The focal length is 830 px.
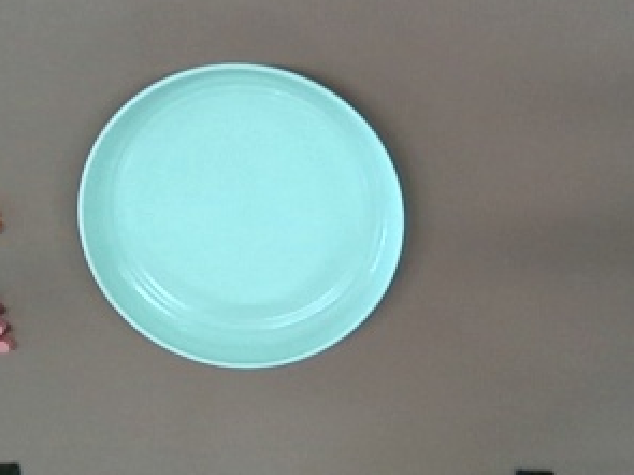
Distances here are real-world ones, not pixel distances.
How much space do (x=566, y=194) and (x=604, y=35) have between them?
100mm

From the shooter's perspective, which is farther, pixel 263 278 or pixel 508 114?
pixel 263 278

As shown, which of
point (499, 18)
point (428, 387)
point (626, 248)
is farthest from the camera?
point (428, 387)

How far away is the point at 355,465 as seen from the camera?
23.74 inches

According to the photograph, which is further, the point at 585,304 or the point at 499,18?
the point at 585,304

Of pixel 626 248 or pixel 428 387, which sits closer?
pixel 626 248

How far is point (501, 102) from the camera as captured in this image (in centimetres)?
49.7

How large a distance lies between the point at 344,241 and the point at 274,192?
0.055m

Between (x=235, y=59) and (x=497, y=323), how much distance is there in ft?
0.796

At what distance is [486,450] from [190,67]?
0.333 m

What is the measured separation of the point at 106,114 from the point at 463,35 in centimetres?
22.2

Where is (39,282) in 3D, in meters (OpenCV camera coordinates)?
(-0.184, 0.029, 0.557)

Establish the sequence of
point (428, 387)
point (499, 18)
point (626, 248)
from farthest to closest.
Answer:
point (428, 387) → point (626, 248) → point (499, 18)

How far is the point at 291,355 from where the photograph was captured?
1.791 feet

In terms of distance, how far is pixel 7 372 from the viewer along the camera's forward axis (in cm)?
58.5

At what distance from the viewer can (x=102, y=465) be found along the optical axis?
612 mm

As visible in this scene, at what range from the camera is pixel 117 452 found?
1.991 feet

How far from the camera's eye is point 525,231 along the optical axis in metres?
0.529

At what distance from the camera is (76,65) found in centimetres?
49.9

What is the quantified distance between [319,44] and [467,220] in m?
0.145

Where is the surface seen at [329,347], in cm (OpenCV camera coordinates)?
(0.9, 7.3, 56.6)

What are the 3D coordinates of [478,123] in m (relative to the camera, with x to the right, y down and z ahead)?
(0.098, -0.070, 0.503)

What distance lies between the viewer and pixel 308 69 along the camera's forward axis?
494 millimetres
